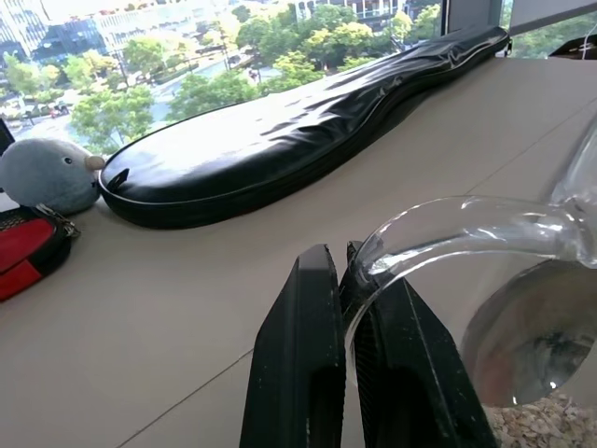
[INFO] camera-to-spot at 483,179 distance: 25.2 cm
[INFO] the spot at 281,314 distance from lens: 6.9 cm
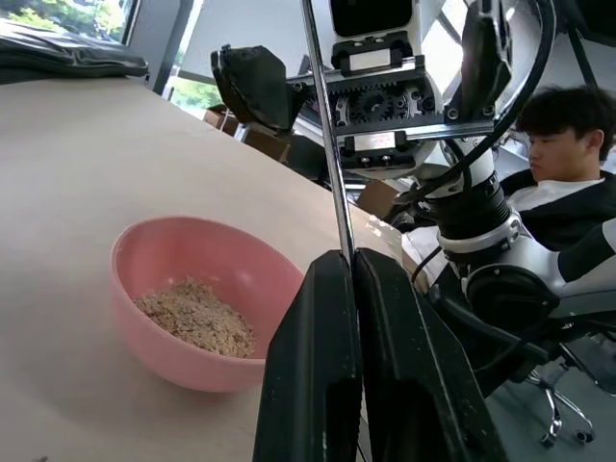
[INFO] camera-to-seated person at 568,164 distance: 95.3 cm
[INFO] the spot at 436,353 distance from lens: 6.1 cm
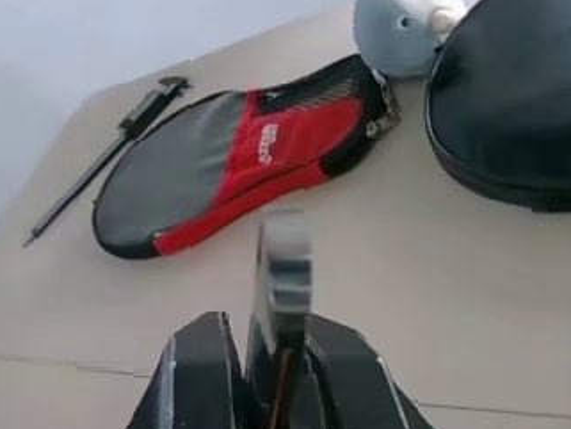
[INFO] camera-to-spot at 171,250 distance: 51.2 cm
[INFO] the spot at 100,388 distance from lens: 45.4 cm
